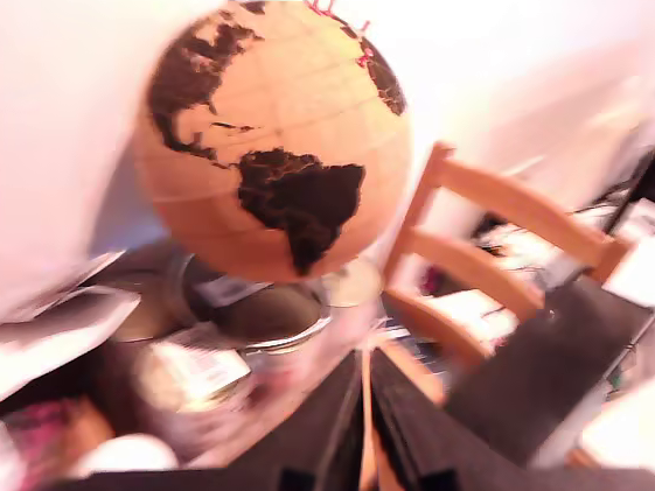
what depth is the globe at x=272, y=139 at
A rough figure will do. 37 centimeters.
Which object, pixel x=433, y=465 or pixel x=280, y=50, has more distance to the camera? Pixel x=280, y=50.
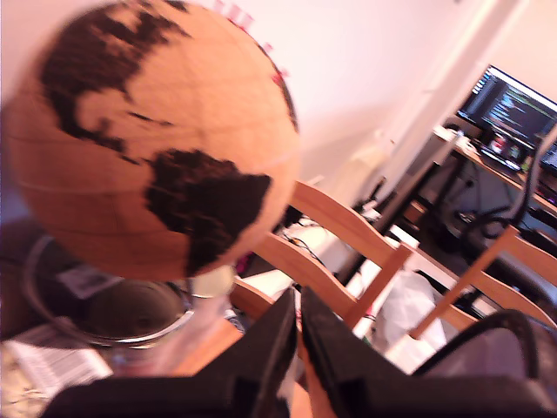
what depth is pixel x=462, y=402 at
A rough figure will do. 5 centimeters.
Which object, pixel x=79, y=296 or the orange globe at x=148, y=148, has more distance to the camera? Pixel x=79, y=296.
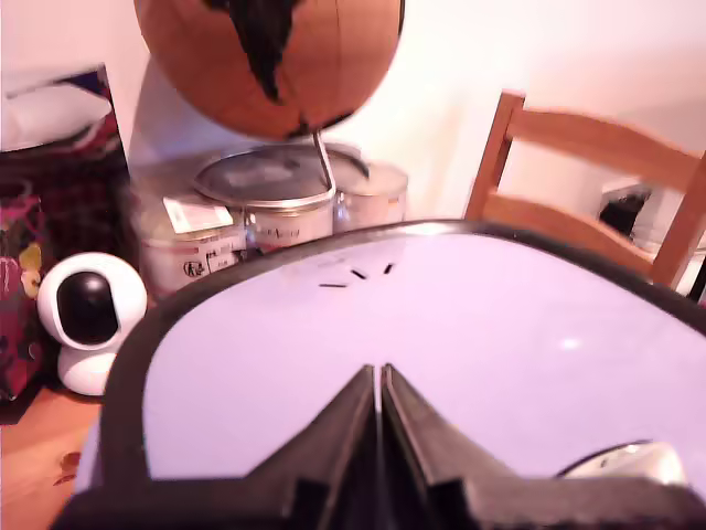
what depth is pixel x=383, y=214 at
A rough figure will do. 55 centimeters.
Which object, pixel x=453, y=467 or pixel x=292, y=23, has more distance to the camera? Pixel x=292, y=23.
